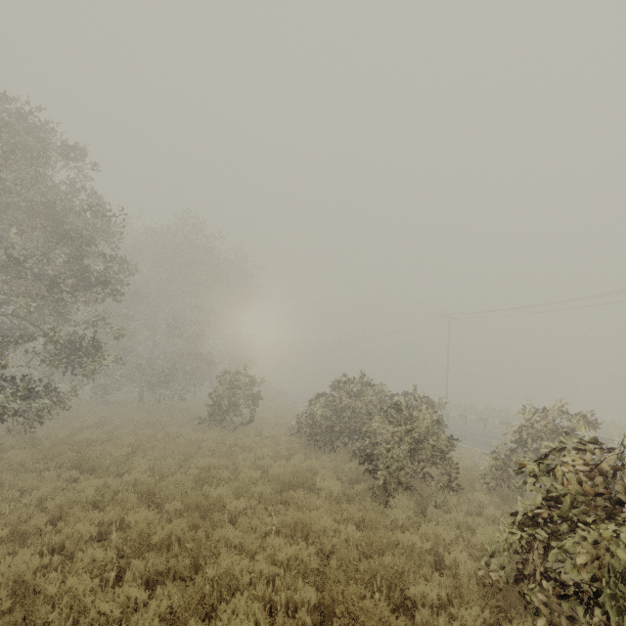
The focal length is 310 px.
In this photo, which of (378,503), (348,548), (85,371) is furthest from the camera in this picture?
(85,371)

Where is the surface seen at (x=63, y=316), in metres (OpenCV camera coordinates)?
(-10.25, 0.14, 12.84)

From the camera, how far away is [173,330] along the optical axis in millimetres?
25906

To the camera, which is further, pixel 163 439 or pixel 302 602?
pixel 163 439

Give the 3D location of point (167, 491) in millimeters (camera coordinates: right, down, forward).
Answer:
(-3519, 4324, 7582)

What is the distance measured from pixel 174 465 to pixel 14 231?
860 cm

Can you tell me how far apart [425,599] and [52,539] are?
6.40 m

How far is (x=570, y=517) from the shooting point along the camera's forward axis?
3.51 m

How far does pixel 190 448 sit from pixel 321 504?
20.2 feet

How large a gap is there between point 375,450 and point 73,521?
279 inches

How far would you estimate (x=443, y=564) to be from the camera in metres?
5.69

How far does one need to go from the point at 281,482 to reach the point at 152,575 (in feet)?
17.0

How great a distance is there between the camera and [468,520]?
24.3ft

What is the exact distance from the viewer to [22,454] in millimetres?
9570

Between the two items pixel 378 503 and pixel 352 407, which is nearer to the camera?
pixel 378 503

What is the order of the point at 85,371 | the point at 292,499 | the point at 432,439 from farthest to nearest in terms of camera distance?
1. the point at 85,371
2. the point at 432,439
3. the point at 292,499

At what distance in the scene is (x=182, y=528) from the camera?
20.2ft

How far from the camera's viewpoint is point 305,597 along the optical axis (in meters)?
4.50

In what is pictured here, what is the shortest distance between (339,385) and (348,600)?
9.72 meters

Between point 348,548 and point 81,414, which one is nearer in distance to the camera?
point 348,548

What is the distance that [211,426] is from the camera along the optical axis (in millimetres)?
17312

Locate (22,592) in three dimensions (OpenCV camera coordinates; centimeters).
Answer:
(-397, 382, 429)
